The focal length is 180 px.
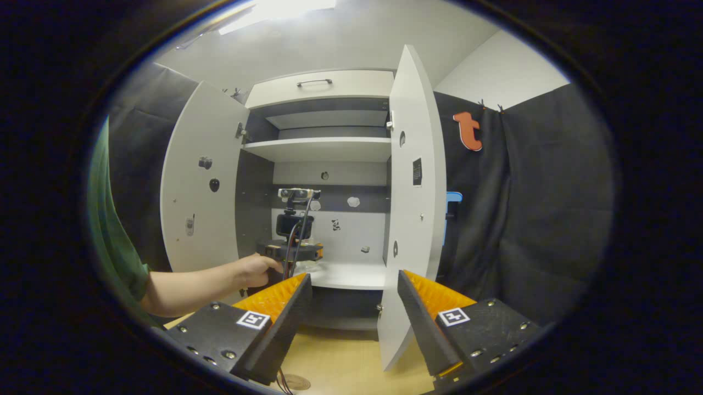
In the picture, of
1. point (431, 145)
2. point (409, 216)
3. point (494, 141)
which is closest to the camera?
point (431, 145)

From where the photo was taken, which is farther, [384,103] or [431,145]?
[384,103]

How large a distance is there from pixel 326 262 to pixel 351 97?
674 mm

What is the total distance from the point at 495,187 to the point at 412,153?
87.3 cm

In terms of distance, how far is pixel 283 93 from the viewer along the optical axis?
447 millimetres

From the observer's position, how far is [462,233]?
0.781 metres

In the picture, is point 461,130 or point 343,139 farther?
point 461,130

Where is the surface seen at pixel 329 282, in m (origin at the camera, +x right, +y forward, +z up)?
(-0.065, 0.458, -0.264)

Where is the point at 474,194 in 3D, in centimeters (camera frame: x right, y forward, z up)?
(64.4, 77.2, 4.4)

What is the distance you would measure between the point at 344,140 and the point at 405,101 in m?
0.221

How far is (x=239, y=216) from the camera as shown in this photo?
0.483 meters

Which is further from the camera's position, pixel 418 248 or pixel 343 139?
pixel 343 139

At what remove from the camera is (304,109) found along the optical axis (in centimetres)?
53.6

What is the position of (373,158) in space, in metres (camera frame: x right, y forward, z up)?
(0.081, 0.648, 0.185)

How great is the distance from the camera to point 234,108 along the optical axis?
1.210 ft

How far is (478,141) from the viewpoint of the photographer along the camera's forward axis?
764 millimetres

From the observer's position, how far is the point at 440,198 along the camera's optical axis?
0.173m

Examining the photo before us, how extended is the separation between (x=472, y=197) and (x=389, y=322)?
31.23 inches

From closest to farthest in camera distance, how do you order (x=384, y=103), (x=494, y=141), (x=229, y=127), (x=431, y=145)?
(x=431, y=145)
(x=229, y=127)
(x=384, y=103)
(x=494, y=141)

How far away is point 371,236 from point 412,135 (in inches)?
21.59

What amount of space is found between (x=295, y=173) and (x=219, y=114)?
45.4cm

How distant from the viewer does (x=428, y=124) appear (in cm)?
18.0

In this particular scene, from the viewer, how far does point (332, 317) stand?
0.523 meters
